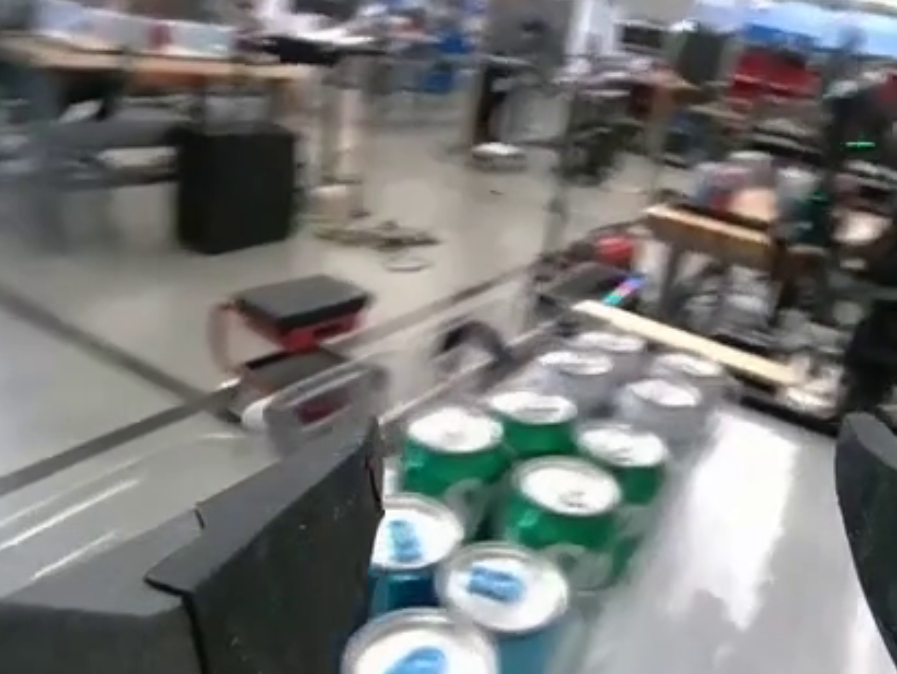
Input: From the wrist cam's point of view, where is the green can @ (565, 491) relative to the gripper's aim, horizontally and vertically?
Output: 0.1cm to the left and 16.0cm down
Input: The blue can @ (502, 587) sits on which side of the fingers, left or right?
Output: left
Input: How far is the blue can @ (502, 587) in front of your fingers, counting only the gripper's forward direction?
Output: 14.5cm
Input: How far above or below the gripper's pointing line is the blue can @ (502, 587) in the wrist camera image?
Output: 14.6cm down
